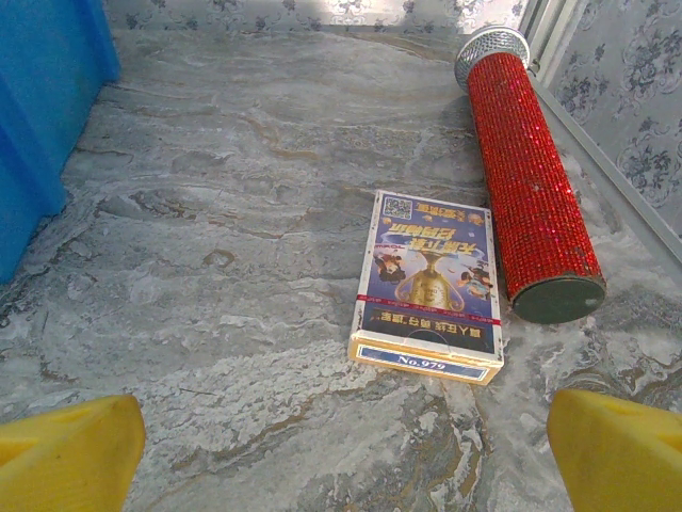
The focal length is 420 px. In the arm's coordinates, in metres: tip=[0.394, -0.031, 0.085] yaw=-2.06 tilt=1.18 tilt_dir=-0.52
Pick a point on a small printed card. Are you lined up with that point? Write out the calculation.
Small printed card: pixel (427, 308)
Where the gripper would land if lowered vertically: (334, 490)
Error right in the image ≈ 0.037 m
Error up in the image ≈ 0.063 m
Image right, in the arm's axes = (cos(yaw), sin(yaw)) = (cos(-2.06), sin(-2.06)) = (-0.470, -0.883)
Image up, in the arm's axes = (-sin(yaw), cos(yaw)) = (0.883, -0.470)
Move = error right * image right + error up * image up = 0.037 * (-0.470, -0.883) + 0.063 * (0.883, -0.470) = (0.038, -0.062) m
New position = tip + move = (0.394, -0.031) + (0.038, -0.062) = (0.432, -0.093) m
Length of the move = sqrt(0.038^2 + (-0.062)^2) = 0.073 m
Lined up (within 0.02 m)? 0.073 >= 0.02, so no
